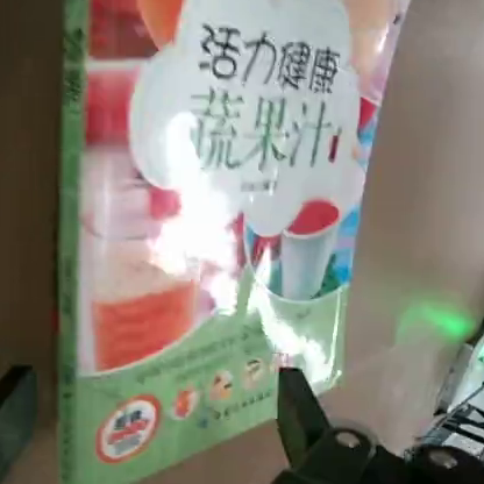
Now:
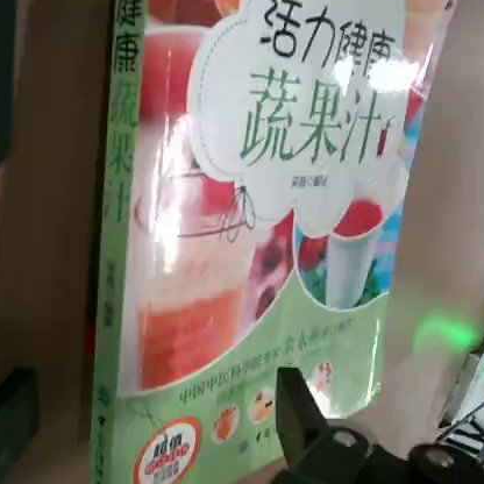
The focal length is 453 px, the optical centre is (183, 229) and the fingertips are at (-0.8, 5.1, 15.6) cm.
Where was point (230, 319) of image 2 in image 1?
[183, 310]
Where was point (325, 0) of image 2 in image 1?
[263, 26]
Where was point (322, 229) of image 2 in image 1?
[275, 229]
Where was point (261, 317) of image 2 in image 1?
[215, 307]
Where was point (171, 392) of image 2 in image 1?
[128, 373]
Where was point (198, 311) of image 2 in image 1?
[150, 302]
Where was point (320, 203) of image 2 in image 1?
[270, 205]
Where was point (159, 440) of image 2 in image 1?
[119, 415]
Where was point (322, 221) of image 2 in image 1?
[274, 221]
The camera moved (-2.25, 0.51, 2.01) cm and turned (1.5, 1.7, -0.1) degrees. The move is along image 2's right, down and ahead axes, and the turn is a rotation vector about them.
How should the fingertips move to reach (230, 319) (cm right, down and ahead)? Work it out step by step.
Match in image 1: (183, 310)
Lens distortion: small
Corrected for the turn = (183, 310) rotated by (-1.5, -1.7, 0.1) degrees = (169, 322)
Parallax in x = 169 − 230 = -61 px
Pixels from centre = 169 − 183 = -14 px
Depth = (focal length × move right − pixels from centre × move ahead) / parallax = (453 × (-2.25) − (-14) × 2.01) / (-61) = (-1019.25 − (-28.14)) / (-61) = -991.11 / (-61) = 16.2 cm
Right of the camera = (x − centre x) × depth / focal length = (230 − 183) × 16.2 / 453 = 1.7 cm
Down from the camera = (y − centre y) × depth / focal length = (319 − 229) × 16.2 / 453 = 3.2 cm
Offset = (right, down, depth) − fingertips = (1.7, 3.2, 16.2) − (-0.8, 5.1, 15.6) = (2.5, -1.9, 0.6) cm
Between the fingers? maybe
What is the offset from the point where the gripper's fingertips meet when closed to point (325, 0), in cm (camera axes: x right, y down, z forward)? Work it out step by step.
Match in image 1: (263, 26)
Lens distortion: small
Corrected for the turn = (263, 26) rotated by (-1.5, -1.7, 0.1) degrees = (249, 41)
Parallax in x = 249 − 325 = -76 px
Pixels from centre = 249 − 183 = 66 px
Depth = (focal length × move right − pixels from centre × move ahead) / parallax = (453 × (-2.25) − 66 × 2.01) / (-76) = (-1019.25 − 132.66) / (-76) = -1151.91 / (-76) = 15.2 cm
Right of the camera = (x − centre x) × depth / focal length = (325 − 183) × 15.2 / 453 = 4.8 cm
Down from the camera = (y − centre y) × depth / focal length = (0 − 229) × 15.2 / 453 = -7.7 cm
Offset = (right, down, depth) − fingertips = (4.8, -7.7, 15.2) − (-0.8, 5.1, 15.6) = (5.6, -12.8, -0.4) cm
Between the fingers? no
